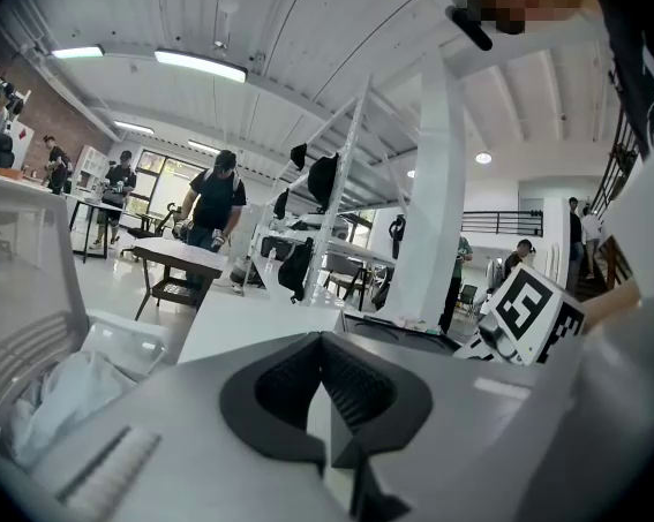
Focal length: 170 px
- What's the 3D distance the spot at pixel (x=345, y=377) to the spot at pixel (x=279, y=115)? [centimeters] Round it. Format: JSON
- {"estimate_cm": 329}
- Camera distance of the spot at pixel (x=279, y=115)? [centimeters] Round it. Format: JSON
- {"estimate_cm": 220}
- How far off is the spot at pixel (x=365, y=402) from whoever took this picture? [centimeters] Round it. Format: JSON
- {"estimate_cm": 7}
- Is the spot at pixel (x=189, y=194) or is the spot at pixel (x=271, y=120) the farther one from the camera? Format: JSON
- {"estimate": "spot at pixel (x=271, y=120)"}
- The spot at pixel (x=271, y=120) to the spot at pixel (x=365, y=402), how far? [centimeters] Round it. Format: JSON
- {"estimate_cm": 347}
- What's the z-distance of the spot at pixel (x=392, y=308) from the camera? [centimeters] Round it. Format: JSON
- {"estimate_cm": 86}
- So how much further back is the spot at pixel (x=242, y=198) than the spot at pixel (x=345, y=377), then? [centimeters] Round it. Format: JSON
- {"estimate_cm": 155}
- Work out how far the spot at pixel (x=242, y=198) is from the spot at pixel (x=189, y=194). [centimeters] Round it. Format: JSON
- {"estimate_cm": 58}
